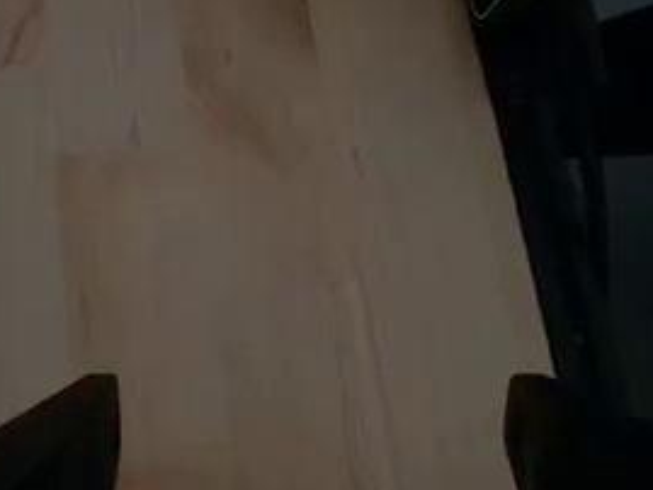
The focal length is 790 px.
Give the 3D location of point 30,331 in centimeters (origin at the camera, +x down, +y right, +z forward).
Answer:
(2.7, -9.2, 23.5)

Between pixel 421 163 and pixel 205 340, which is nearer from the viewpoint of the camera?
pixel 205 340

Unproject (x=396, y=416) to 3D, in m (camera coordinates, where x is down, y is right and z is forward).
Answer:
(0.053, 0.021, 0.244)

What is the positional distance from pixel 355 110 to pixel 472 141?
41 millimetres

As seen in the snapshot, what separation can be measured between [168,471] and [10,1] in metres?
0.17

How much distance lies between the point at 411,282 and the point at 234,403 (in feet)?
0.23

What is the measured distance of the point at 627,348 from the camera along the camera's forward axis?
266 millimetres

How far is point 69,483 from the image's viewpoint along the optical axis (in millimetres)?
81

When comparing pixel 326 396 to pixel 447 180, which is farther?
pixel 447 180

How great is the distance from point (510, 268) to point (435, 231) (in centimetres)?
2.7

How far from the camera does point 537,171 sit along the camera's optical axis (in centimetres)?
27.5

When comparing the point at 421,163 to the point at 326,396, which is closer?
the point at 326,396

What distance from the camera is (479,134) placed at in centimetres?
27.9

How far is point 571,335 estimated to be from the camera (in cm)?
26.1

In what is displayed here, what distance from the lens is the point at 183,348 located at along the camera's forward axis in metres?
0.24

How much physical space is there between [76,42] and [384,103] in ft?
0.36

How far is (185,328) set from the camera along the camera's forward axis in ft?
0.80

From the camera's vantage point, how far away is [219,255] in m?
0.25

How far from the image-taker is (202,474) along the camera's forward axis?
0.23 meters

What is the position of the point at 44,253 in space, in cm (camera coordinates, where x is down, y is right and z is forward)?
(0.3, -9.0, 24.3)

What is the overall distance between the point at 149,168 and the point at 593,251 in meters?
0.15
